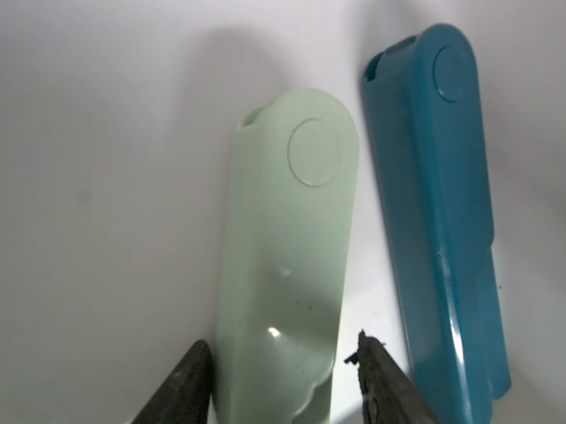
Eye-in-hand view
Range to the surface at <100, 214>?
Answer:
3.1 inches
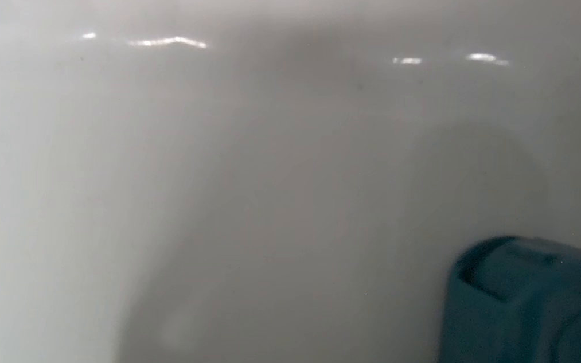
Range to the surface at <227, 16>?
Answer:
3.5 inches
